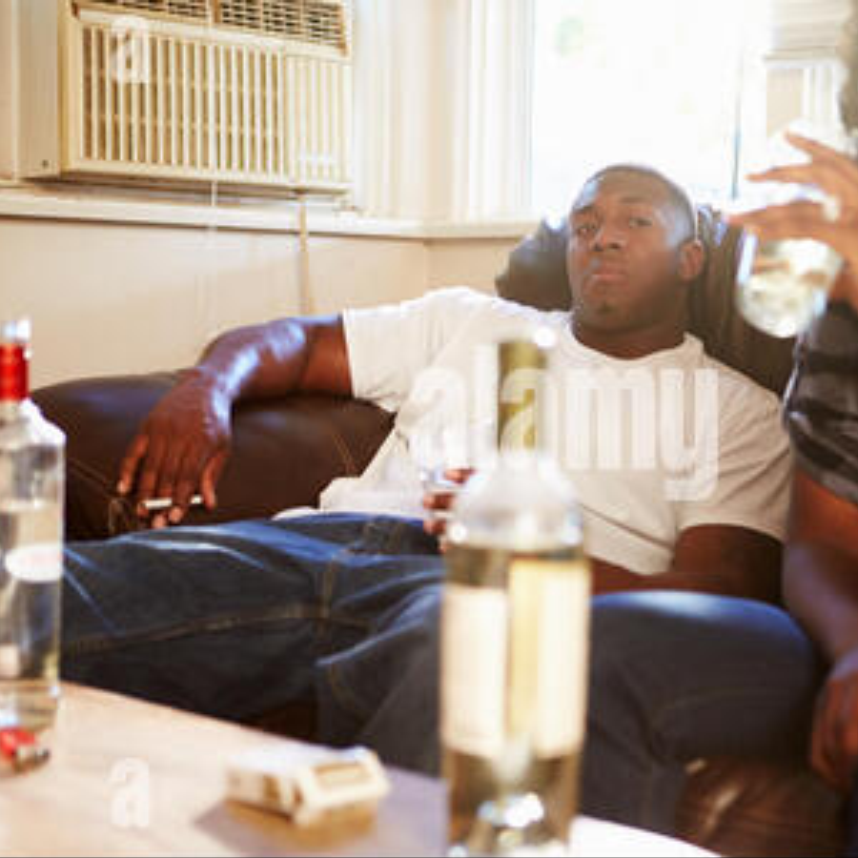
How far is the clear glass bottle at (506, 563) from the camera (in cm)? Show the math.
Endpoints: (516, 337), (513, 854)
Physical span ≈ 27.5 cm
Apparent span = √((516 - 513)² + (854 - 337)²) = 517 px
Focal length ≈ 1350 px
Distance from the camera = focal length · physical span / apparent span = 1350 · 27.5 / 517 = 71.8 cm
